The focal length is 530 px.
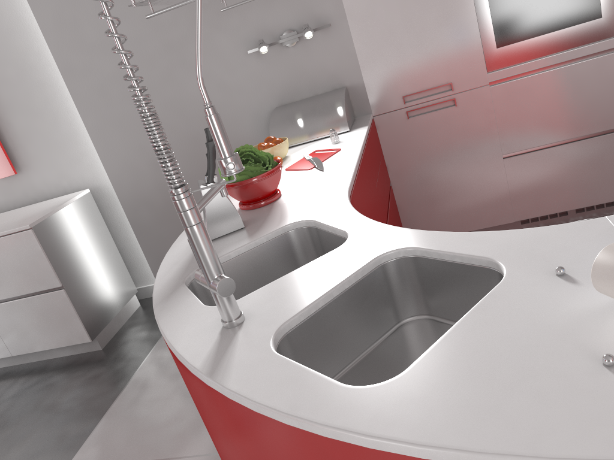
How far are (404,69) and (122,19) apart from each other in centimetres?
153

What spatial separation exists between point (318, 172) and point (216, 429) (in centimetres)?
116

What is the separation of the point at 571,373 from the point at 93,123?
3029mm

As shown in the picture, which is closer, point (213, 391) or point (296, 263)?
point (213, 391)

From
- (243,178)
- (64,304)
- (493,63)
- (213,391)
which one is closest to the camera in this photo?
(213,391)

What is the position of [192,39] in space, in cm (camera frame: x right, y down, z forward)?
(-61, -102, 284)

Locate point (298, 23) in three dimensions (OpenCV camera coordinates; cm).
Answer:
(-4, -105, 271)

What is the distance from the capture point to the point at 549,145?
2751 mm

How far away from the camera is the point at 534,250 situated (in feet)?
3.33

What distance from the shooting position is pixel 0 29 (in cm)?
322

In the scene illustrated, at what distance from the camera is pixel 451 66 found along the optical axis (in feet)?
8.74

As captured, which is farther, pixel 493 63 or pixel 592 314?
pixel 493 63

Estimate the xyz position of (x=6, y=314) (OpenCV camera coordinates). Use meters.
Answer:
(-1.82, 0.51, 3.22)

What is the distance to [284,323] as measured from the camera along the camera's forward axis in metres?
1.05

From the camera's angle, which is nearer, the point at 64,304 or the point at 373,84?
the point at 373,84

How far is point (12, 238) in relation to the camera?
2.98m

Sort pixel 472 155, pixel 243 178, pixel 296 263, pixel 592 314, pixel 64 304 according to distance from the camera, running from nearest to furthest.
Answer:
pixel 592 314, pixel 296 263, pixel 243 178, pixel 472 155, pixel 64 304

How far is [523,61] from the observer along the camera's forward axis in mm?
2600

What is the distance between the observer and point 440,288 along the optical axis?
1180 mm

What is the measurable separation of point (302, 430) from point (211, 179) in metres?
1.00

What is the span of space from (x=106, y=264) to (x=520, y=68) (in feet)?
8.92

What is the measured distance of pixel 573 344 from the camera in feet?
2.45

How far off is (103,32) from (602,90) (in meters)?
2.60
